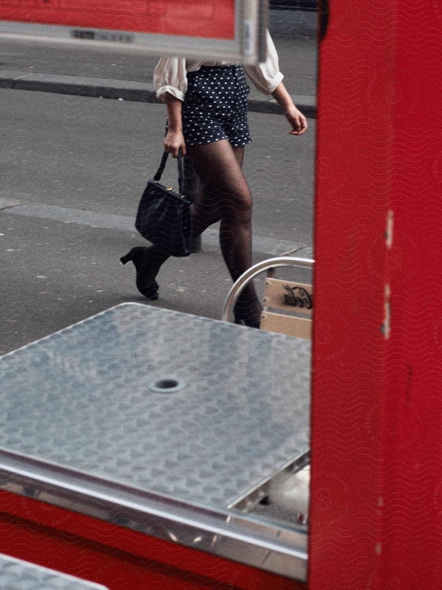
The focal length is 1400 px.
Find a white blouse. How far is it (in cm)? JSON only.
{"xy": [180, 67], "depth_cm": 497.8}
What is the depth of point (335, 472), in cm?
300.8
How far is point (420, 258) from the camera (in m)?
2.894
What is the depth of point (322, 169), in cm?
290.4
